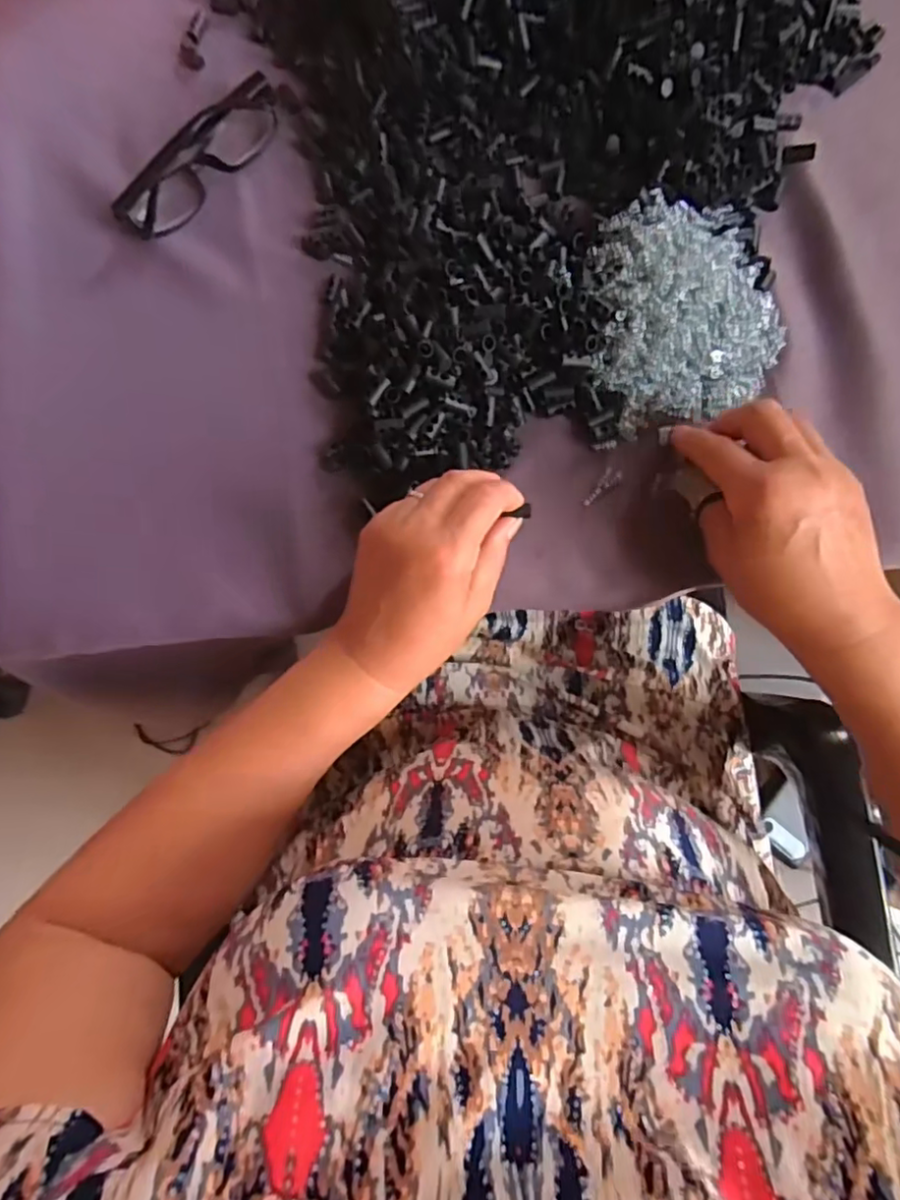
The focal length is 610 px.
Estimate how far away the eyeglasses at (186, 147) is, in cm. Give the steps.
Opposite edges: (125, 229), (274, 88)
True size: about 13.5 cm
Size in the image = sqrt((274 - 125)^2 + (229 - 88)^2) = 205 px
Distance from the camera = focal length * true size / size in the image = 610 * 13.5 / 205 = 40.2 cm
